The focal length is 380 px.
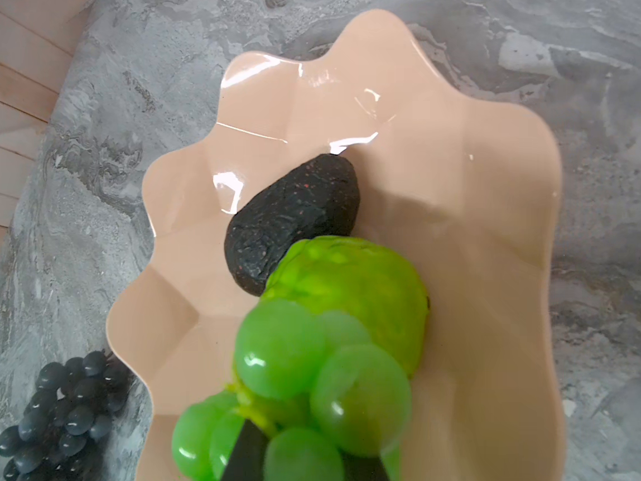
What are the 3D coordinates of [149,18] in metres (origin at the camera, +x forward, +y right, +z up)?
(0.462, -0.231, 0.280)

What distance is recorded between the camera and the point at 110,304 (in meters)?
0.36

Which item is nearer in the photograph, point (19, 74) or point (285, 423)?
point (285, 423)

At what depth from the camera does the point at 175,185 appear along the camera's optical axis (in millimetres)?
254

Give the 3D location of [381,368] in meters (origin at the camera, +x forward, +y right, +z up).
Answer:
(0.079, 0.012, -0.023)

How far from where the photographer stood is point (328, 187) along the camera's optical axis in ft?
0.64

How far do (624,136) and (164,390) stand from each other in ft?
0.87

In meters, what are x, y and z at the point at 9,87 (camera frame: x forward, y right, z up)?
(0.581, -0.531, 0.244)

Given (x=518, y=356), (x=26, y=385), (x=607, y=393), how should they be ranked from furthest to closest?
(x=26, y=385)
(x=607, y=393)
(x=518, y=356)

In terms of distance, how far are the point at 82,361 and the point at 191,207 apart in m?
0.17

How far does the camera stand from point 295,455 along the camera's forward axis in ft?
0.23

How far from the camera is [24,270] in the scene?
1.607 ft

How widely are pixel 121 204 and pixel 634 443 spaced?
422 mm

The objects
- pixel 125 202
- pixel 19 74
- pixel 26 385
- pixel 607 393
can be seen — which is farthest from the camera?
pixel 19 74

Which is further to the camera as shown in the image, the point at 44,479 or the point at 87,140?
the point at 87,140

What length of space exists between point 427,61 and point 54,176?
0.55 metres

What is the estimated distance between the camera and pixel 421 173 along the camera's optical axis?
0.633 feet

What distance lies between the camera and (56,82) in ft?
2.08

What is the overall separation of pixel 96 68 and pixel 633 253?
2.083 ft

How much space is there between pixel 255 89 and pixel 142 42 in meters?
0.33

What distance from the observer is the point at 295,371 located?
79 millimetres

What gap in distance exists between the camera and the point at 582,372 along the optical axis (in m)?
0.17
